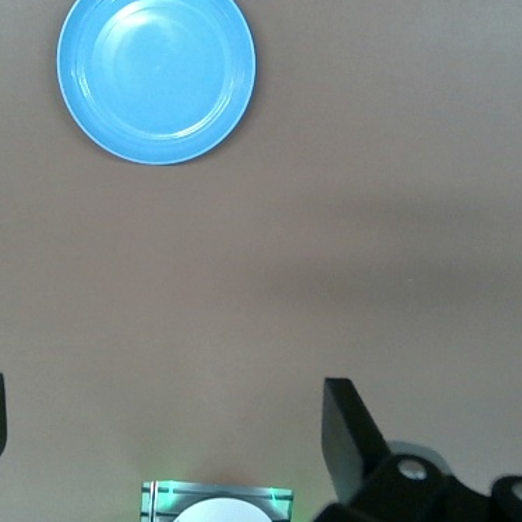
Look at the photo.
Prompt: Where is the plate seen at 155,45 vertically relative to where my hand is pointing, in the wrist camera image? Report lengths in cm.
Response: up by 16.2

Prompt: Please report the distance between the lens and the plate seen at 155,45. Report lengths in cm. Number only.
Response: 55.1

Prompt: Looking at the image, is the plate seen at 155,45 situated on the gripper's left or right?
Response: left

